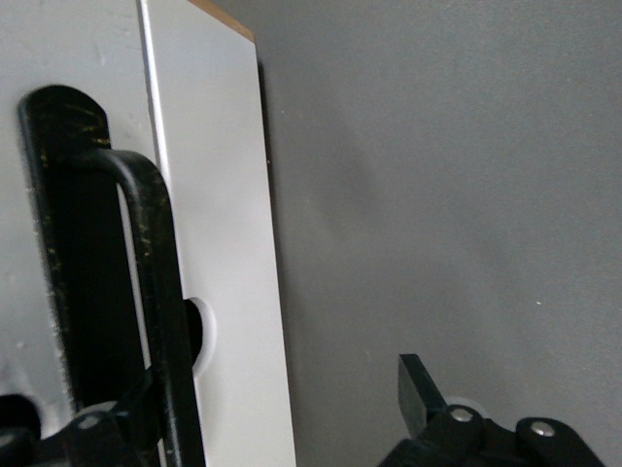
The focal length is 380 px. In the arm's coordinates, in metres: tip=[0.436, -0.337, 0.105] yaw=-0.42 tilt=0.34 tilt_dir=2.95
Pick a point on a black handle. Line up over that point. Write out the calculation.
Black handle: at (146, 292)
Spot straight below the gripper: (352, 298)
Gap right in the picture ≈ -0.030 m
Gap up in the picture ≈ 0.051 m
Picture right, in the arm's axes = (cos(yaw), sin(yaw)) = (cos(-0.42), sin(-0.42)) = (0.913, -0.408)
Picture up, in the arm's axes = (-sin(yaw), cos(yaw)) = (0.408, 0.913)
Move = gap right · picture right + gap up · picture up = -0.030 · (0.913, -0.408) + 0.051 · (0.408, 0.913) = (-0.007, 0.059) m
Target = tip + move = (0.436, -0.337) + (-0.007, 0.059) = (0.429, -0.278) m
Distance to move = √((-0.007)² + 0.059²) = 0.059 m
Lined up before the move (within 0.02 m)? 0.059 ≥ 0.02, so no
